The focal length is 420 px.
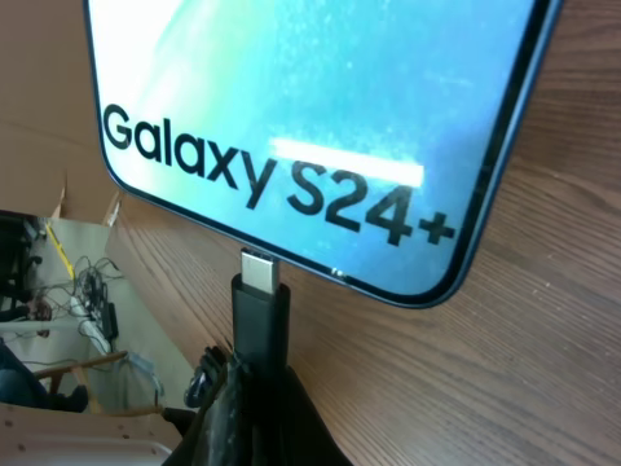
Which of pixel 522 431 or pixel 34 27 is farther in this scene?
pixel 34 27

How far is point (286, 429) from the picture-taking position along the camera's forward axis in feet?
0.215

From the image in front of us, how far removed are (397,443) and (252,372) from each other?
0.382m

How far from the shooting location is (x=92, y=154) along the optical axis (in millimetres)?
750

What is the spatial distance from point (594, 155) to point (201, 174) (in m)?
0.366

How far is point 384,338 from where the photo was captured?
0.433 meters

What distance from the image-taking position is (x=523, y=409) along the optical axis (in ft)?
1.156

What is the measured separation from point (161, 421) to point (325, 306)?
0.209 metres

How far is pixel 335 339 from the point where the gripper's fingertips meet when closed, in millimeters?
384

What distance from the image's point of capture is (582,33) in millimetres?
362

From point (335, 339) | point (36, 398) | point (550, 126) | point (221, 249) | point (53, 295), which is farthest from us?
point (53, 295)

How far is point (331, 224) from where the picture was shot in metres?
0.064

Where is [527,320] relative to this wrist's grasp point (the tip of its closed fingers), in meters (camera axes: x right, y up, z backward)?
(0.185, -0.037, -0.264)

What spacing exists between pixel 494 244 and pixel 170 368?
193.7cm

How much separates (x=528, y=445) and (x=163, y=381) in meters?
1.985

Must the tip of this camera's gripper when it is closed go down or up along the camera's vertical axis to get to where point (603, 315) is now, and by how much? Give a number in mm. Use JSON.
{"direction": "down", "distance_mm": 26}

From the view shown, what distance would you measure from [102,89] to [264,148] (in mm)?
37

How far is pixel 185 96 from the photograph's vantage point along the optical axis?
0.224ft

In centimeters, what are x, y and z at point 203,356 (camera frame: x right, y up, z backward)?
(-14.8, -17.0, -56.7)

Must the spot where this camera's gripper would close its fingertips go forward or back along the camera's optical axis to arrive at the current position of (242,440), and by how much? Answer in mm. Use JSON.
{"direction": "back", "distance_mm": 33}

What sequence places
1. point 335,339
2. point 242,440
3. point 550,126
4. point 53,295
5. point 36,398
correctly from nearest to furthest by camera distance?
1. point 242,440
2. point 550,126
3. point 335,339
4. point 36,398
5. point 53,295

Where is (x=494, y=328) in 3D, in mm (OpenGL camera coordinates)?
(156, -81, -373)

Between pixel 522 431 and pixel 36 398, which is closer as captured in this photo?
pixel 522 431

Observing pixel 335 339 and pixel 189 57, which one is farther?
pixel 335 339

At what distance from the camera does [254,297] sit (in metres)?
0.084

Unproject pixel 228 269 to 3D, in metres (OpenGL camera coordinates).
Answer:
(-0.117, -0.052, -0.588)

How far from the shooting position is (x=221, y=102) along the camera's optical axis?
66 mm
